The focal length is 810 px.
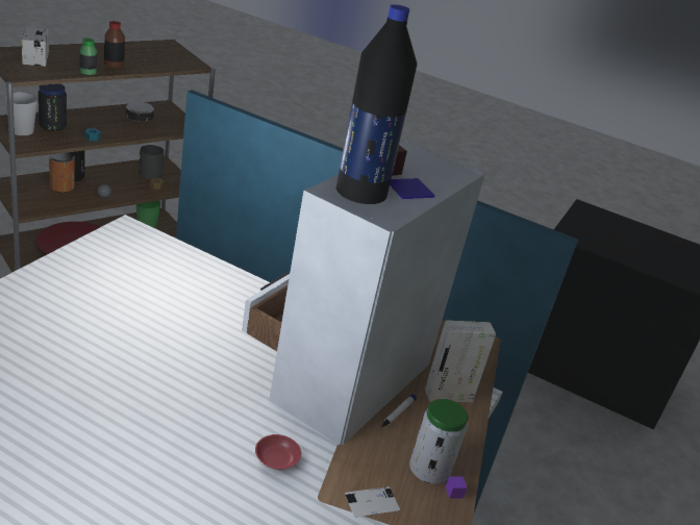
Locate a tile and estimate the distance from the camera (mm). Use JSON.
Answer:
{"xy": [410, 189], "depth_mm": 1406}

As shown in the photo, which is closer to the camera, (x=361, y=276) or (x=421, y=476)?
(x=361, y=276)

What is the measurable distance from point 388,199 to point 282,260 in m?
0.87

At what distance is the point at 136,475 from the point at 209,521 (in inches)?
6.09

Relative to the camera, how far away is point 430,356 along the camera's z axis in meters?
1.75

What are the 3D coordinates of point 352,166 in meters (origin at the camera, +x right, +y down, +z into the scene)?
(0.004, -0.155, 1.311)

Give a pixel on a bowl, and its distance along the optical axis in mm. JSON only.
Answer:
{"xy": [278, 451], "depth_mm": 1468}

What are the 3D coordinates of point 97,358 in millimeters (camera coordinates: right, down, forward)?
(-499, 191, 1594)

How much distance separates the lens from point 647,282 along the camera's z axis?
280.6cm

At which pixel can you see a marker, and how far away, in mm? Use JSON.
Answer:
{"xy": [399, 409], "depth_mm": 1608}

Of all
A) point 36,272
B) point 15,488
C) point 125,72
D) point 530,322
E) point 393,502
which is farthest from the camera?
point 125,72

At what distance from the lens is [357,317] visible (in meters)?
1.37

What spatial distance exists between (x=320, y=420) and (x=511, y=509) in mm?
1280

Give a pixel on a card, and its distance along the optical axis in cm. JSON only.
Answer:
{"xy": [372, 501], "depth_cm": 141.3}

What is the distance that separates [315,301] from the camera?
141.6cm

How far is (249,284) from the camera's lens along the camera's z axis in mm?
1904

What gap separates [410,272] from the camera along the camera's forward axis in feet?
4.66

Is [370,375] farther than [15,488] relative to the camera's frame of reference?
Yes

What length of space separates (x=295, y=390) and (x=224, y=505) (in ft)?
0.87

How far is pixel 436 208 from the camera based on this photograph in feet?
4.57

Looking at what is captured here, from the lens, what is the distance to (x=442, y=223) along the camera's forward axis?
1.45 meters
